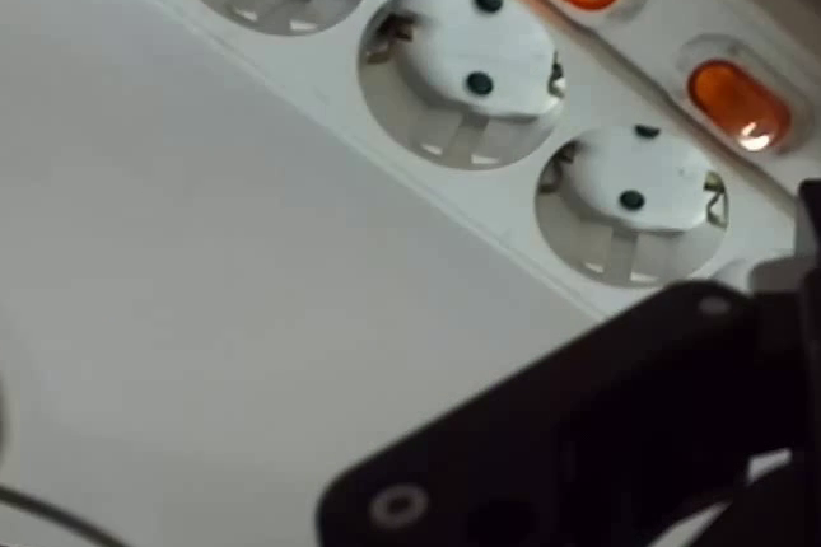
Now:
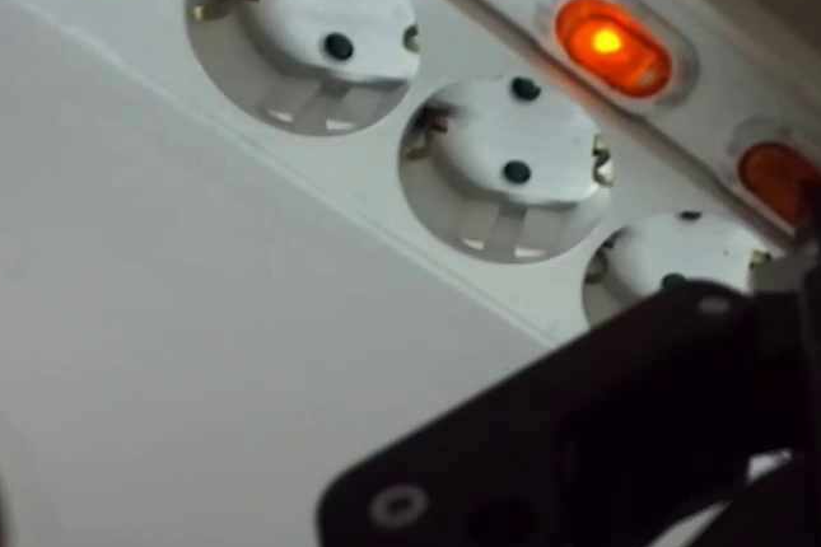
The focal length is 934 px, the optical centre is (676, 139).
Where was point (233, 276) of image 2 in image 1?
[214, 179]
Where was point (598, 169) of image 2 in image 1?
[554, 82]
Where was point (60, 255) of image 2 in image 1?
[49, 150]
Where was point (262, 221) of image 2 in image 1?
[242, 126]
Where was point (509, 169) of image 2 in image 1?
[472, 81]
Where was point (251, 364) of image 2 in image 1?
[232, 265]
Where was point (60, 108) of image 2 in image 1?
[48, 6]
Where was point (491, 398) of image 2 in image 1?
on the gripper
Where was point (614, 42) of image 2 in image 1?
out of view
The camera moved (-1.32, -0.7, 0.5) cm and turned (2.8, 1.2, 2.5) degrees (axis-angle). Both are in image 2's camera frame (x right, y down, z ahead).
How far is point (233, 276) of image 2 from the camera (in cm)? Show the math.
Match in image 1: (214, 179)
Lens distortion: small
Corrected for the turn = (214, 179) rotated by (-2.8, -1.2, -2.5) degrees = (191, 246)
Shift in x = 191 - 233 = -42 px
Pixels from centre = 191 - 676 = -485 px
Depth = (focal length * move right - pixels from centre * move ahead) / shift = (934 * (-1.32) - (-485) * 0.5) / (-42) = (-1232.88 - (-242.5)) / (-42) = -990.38 / (-42) = 23.6 cm
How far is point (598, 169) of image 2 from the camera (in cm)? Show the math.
Match in image 1: (554, 82)
Lens distortion: small
Corrected for the turn = (554, 82) rotated by (-2.8, -1.2, -2.5) degrees = (533, 133)
Shift in x = 533 - 598 = -65 px
Pixels from centre = 533 - 676 = -143 px
Depth = (focal length * move right - pixels from centre * move ahead) / shift = (934 * (-1.32) - (-143) * 0.5) / (-65) = (-1232.88 - (-71.5)) / (-65) = -1161.38 / (-65) = 17.9 cm
